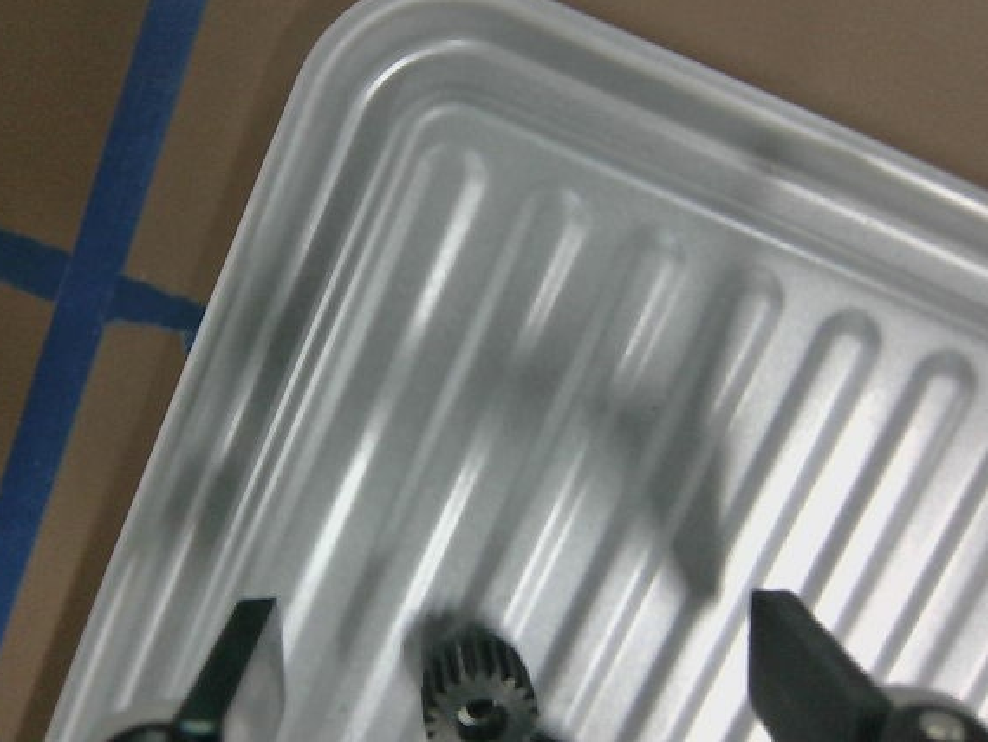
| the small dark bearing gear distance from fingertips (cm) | 2 |
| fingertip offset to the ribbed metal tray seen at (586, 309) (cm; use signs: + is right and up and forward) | +1, +6, +0 |
